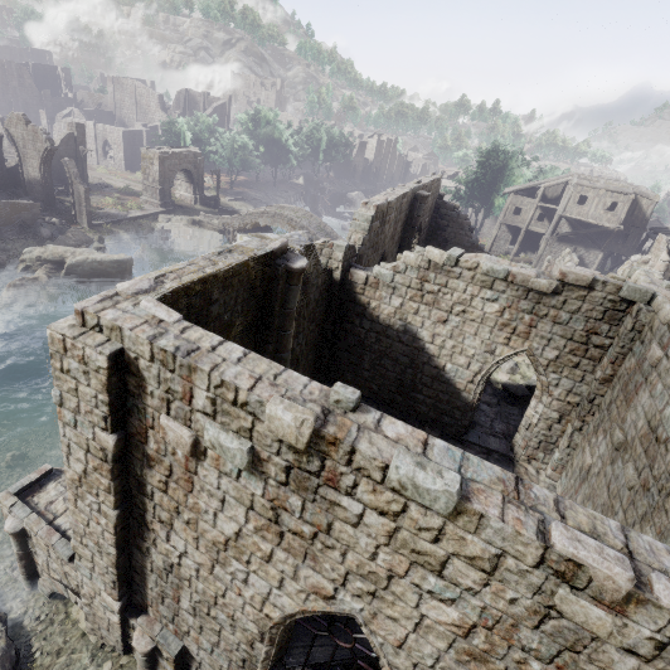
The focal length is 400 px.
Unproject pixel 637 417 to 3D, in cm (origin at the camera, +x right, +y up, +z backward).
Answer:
(710, -191, -1004)

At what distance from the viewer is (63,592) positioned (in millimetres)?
10044

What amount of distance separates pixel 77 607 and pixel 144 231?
118 ft

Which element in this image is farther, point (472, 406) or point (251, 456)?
point (472, 406)

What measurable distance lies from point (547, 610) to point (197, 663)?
7.64 meters

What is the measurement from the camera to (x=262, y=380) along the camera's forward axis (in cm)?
509

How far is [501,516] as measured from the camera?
13.5 feet

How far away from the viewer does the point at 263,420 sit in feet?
16.2

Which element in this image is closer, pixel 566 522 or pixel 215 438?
pixel 566 522

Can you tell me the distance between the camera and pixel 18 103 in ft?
225

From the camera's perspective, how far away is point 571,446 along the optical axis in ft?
44.2

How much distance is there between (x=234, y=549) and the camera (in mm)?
6276

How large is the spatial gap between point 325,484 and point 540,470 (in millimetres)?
12395

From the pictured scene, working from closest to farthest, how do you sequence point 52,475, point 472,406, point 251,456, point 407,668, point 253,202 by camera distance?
1. point 251,456
2. point 407,668
3. point 52,475
4. point 472,406
5. point 253,202

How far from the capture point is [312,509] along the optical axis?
5182 millimetres

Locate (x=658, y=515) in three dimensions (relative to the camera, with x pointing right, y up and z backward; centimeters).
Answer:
(605, -337, -816)

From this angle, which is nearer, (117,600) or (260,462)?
(260,462)

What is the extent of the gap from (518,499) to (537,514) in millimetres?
198

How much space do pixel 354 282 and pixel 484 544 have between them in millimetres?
11048

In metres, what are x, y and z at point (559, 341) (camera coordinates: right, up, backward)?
(6.76, -0.17, -12.62)

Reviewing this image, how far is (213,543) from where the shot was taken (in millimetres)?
6483

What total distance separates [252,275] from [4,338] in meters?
22.1

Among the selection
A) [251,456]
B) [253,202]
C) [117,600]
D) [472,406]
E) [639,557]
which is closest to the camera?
[639,557]
